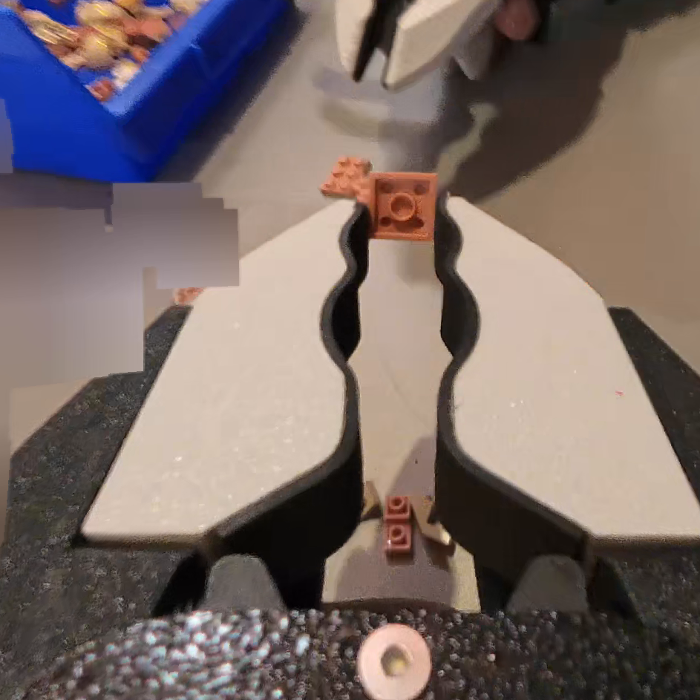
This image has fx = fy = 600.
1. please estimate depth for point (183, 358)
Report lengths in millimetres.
88
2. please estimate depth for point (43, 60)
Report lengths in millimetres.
228
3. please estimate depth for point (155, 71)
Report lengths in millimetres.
265
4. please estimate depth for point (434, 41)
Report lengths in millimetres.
199
